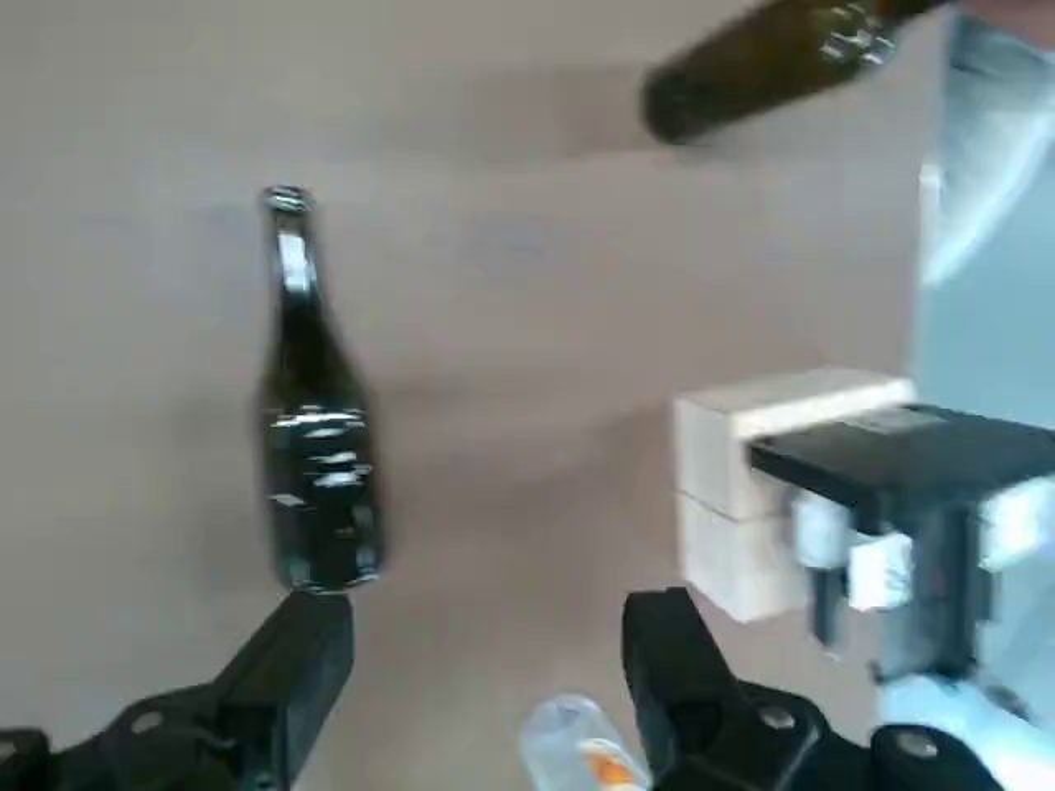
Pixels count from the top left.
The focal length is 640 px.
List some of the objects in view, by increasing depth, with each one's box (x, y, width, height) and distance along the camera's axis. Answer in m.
- white wooden block: [678, 493, 130, 128], 0.569 m
- white wooden block: [674, 369, 241, 152], 0.572 m
- clear plastic bottle: [521, 694, 130, 97], 0.594 m

